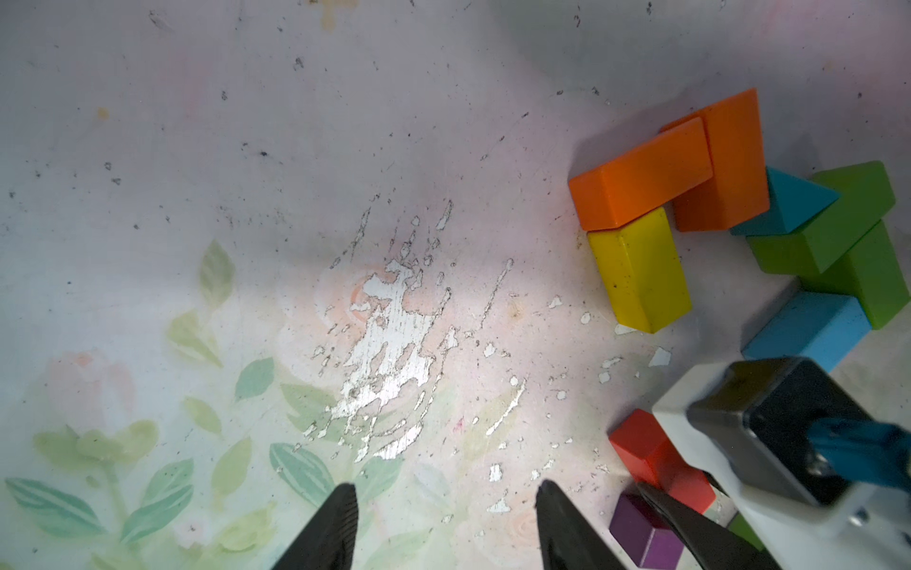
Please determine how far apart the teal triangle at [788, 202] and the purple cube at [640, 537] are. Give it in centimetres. Best guess: 20.4 centimetres.
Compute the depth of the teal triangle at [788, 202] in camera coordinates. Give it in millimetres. It's roughly 174 millimetres from the lens.
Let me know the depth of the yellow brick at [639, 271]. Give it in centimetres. Approximately 16.7 centimetres.
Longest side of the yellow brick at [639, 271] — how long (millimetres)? That's around 58 millimetres.
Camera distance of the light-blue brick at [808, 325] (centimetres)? About 20.1 centimetres from the camera.
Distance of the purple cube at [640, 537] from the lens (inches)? 8.0 inches, roughly.
